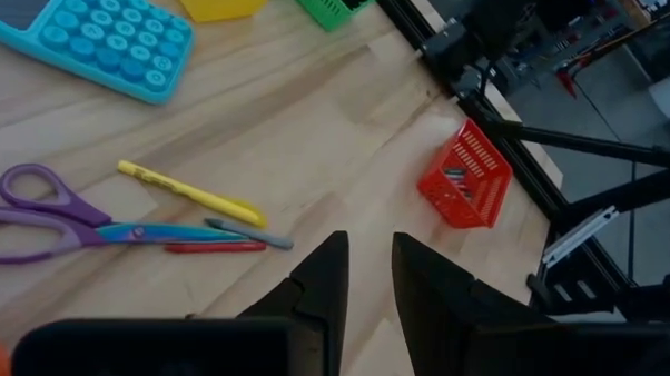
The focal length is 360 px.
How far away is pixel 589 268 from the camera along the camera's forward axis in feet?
2.249

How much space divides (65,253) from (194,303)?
100mm

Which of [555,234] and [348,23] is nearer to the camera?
[348,23]

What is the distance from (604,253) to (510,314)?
2.760ft

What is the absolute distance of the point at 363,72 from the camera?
550 millimetres

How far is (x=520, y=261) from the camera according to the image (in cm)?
58.3

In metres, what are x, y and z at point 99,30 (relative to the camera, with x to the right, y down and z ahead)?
(-0.207, -0.139, 0.318)

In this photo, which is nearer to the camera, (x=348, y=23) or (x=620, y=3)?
(x=348, y=23)

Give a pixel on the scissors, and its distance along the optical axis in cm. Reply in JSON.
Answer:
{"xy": [59, 216], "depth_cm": 26.5}

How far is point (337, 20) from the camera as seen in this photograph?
0.523m

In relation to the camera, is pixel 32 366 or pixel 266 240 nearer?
pixel 32 366

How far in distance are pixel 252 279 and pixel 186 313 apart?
62 mm

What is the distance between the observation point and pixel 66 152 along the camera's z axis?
29.0cm

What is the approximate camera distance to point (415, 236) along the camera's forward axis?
0.473m

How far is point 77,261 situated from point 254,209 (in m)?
0.144

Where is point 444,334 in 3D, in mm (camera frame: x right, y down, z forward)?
(20, 27, 66)

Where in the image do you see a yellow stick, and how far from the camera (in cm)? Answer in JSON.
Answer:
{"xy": [190, 193], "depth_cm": 32.5}

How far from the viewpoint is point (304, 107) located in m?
0.454

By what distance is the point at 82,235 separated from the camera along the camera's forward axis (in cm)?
26.6
